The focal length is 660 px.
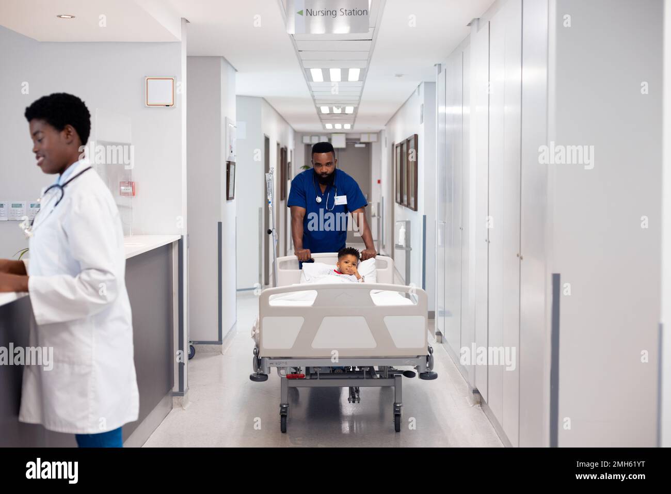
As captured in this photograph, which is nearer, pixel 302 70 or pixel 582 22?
pixel 582 22

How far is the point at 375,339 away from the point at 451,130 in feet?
9.76

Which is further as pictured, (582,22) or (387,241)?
(387,241)

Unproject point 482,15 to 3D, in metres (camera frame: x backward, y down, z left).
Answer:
(-4.68, -1.64, -1.04)

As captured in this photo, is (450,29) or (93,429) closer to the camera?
(93,429)

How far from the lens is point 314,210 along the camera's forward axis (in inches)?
204

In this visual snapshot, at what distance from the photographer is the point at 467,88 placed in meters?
5.20

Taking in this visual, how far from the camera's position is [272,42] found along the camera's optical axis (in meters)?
5.65

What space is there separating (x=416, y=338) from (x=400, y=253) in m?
7.51

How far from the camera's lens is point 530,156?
10.7 feet

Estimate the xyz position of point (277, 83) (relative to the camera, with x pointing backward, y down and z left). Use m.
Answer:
(-8.10, -2.00, 0.71)

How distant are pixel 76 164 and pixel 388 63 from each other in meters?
4.87

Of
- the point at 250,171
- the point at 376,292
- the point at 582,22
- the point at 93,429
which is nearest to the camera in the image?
the point at 93,429

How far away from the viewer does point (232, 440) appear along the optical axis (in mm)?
4012

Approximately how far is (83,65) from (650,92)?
3624 millimetres

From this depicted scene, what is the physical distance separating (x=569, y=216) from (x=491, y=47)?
6.01 ft

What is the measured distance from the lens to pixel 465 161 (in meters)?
5.23

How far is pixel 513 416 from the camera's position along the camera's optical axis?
369 centimetres

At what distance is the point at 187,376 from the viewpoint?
15.5ft

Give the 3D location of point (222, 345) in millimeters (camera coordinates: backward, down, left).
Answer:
(-6281, 939, 1074)

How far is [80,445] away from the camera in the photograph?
7.75ft

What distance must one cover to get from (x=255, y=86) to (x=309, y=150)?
35.6 feet

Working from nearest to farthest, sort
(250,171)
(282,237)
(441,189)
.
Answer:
1. (441,189)
2. (250,171)
3. (282,237)
